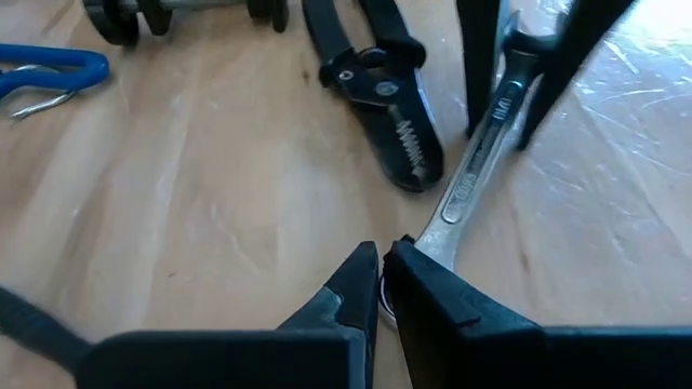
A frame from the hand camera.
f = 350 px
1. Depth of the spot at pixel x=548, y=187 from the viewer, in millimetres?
around 127 mm
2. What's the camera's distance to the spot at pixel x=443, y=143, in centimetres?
around 14.2 cm
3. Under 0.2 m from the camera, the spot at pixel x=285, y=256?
yep
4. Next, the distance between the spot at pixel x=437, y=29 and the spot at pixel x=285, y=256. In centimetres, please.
around 14.4 cm
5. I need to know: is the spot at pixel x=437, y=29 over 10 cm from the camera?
yep
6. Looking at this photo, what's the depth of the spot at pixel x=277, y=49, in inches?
around 7.4 in
